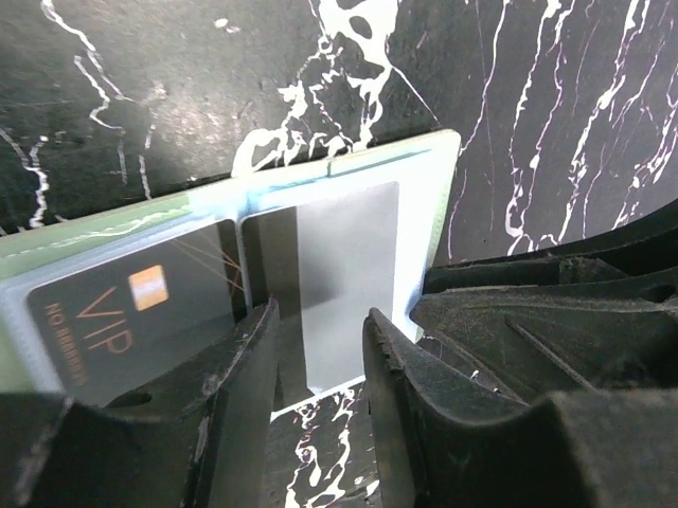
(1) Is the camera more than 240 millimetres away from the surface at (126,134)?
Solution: no
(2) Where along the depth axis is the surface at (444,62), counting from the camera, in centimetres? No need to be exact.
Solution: 16
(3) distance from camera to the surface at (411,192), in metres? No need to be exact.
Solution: 0.16
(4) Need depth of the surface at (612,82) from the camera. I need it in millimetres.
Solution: 231
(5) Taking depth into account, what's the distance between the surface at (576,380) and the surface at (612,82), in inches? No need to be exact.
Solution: 6
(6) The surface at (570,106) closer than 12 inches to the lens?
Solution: yes
